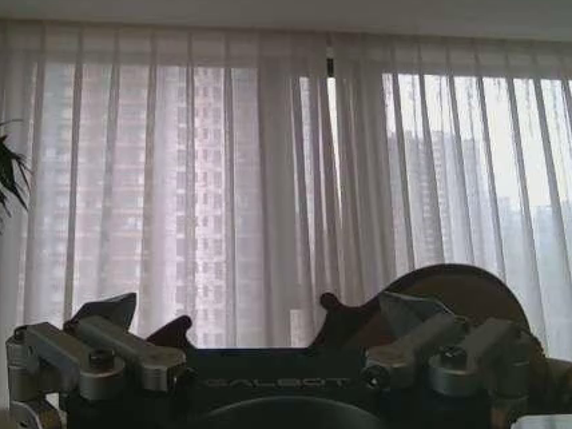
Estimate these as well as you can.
1. hey which is further back, the point at (431, 120) or the point at (54, 112)
point at (431, 120)
2. Between the point at (492, 146) and the point at (162, 254), which is further from where the shot was taken?
point at (492, 146)
3. Range to the point at (131, 235), in metres? Number only.
2.46
4. Quick one: depth of the point at (136, 32), in metres? Number only.
2.61
5. Tell me the distance from the camera to the point at (266, 321). Give it in metres. Number only.
2.54
